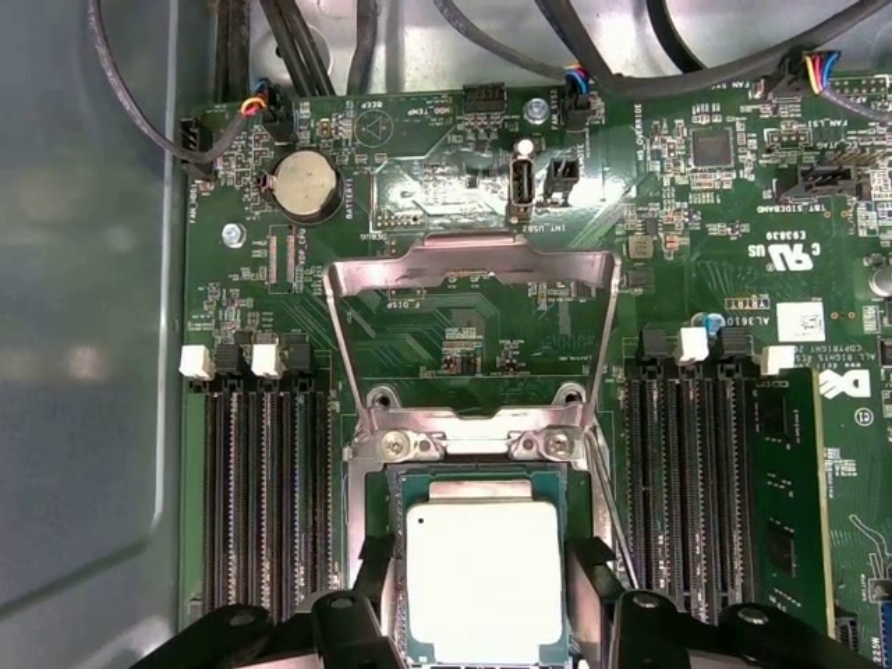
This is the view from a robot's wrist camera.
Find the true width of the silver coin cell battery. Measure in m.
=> 0.023 m
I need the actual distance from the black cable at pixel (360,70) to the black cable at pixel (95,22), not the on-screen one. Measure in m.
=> 0.079 m
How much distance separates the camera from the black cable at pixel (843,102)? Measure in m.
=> 0.146 m
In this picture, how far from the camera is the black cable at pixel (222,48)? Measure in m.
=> 0.190 m
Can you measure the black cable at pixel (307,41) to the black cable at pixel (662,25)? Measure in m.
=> 0.116 m
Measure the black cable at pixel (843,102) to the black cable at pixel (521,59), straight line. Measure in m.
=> 0.093 m
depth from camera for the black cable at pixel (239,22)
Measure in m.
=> 0.192 m
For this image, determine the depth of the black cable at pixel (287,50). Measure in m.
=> 0.185 m
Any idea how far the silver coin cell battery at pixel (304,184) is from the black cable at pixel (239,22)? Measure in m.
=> 0.077 m
